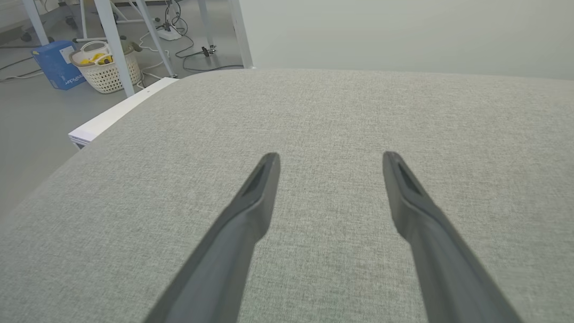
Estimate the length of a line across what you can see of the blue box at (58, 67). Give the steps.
True size: about 21.3 cm
Opposite edges: (50, 43), (67, 89)
Size in the image = sqrt((67 - 50)^2 + (89 - 43)^2) = 49 px
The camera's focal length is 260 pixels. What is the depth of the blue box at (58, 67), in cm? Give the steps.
Depth = focal length * true size / size in the image = 260 * 21.3 / 49 = 113.0 cm
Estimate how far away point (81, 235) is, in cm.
19.1
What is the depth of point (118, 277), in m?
0.17
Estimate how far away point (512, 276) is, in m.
0.15
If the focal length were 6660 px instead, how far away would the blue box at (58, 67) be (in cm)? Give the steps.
Depth = focal length * true size / size in the image = 6660 * 21.3 / 49 = 2895.1 cm
